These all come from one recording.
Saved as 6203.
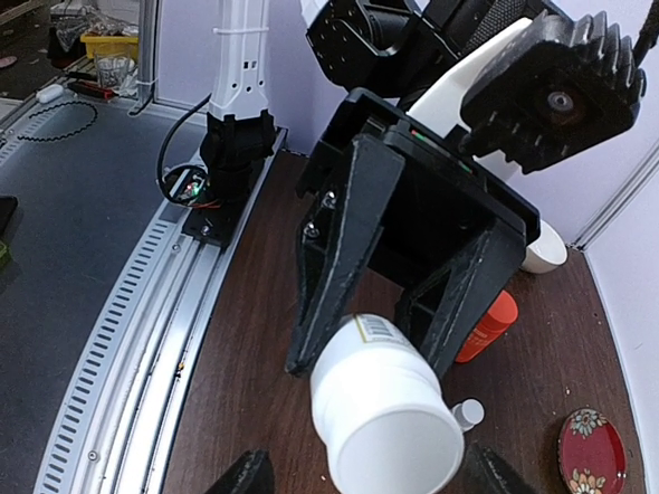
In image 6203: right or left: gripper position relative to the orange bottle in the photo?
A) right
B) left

B)

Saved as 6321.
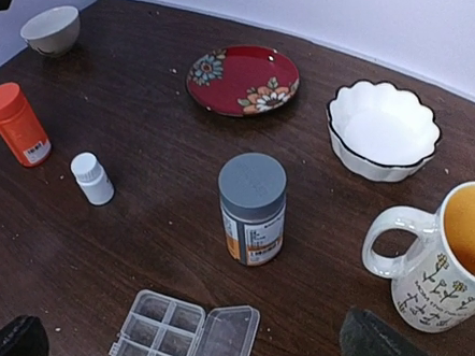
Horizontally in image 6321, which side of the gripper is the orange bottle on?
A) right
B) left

B)

